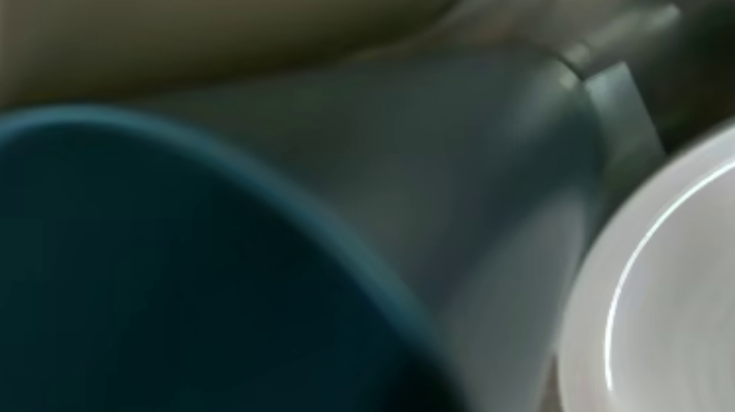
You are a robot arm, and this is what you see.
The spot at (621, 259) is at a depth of 19.0 centimeters.
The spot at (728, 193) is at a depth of 17.1 centimeters.
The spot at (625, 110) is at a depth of 20.6 centimeters.
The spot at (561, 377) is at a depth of 21.0 centimeters.
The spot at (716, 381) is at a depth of 19.6 centimeters.
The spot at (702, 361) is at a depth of 19.6 centimeters.
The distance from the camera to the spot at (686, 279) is 18.9 centimeters.
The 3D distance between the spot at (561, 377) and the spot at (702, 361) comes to 4.8 centimeters.
